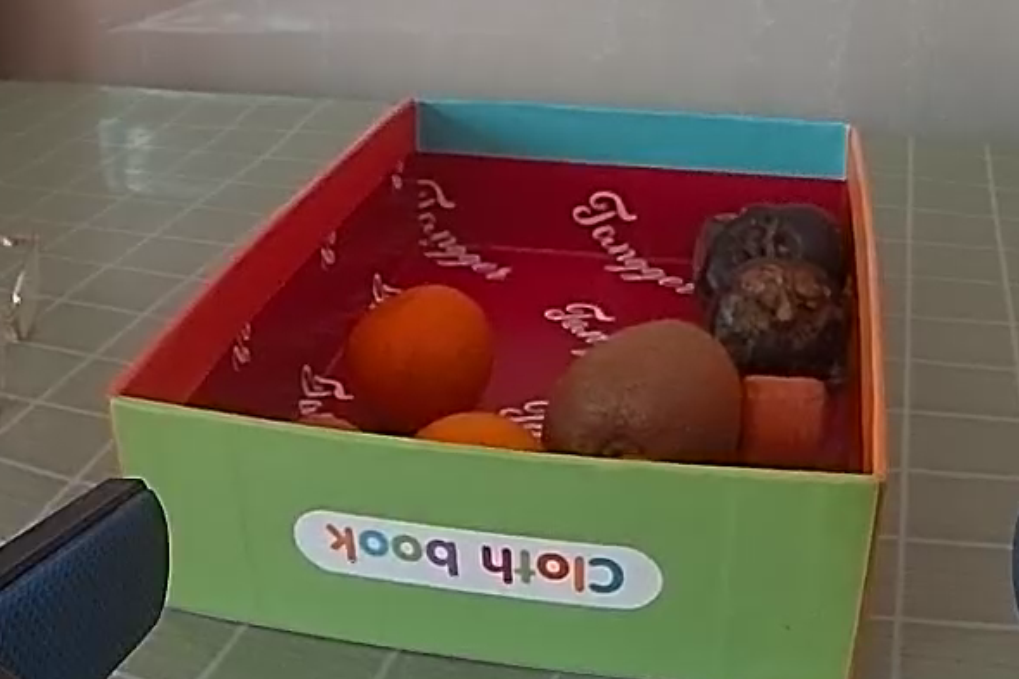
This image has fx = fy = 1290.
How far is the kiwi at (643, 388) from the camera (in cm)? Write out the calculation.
Actual size ≈ 4.5 cm
Edge pixels: (556, 383), (742, 394)
Size in the image = √((742 - 556)² + (394 - 383)²) = 186 px
Depth = focal length × actual size / size in the image = 1290 × 4.5 / 186 = 31.2 cm
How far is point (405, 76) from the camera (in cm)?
71.3
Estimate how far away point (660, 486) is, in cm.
23.8
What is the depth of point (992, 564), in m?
0.297
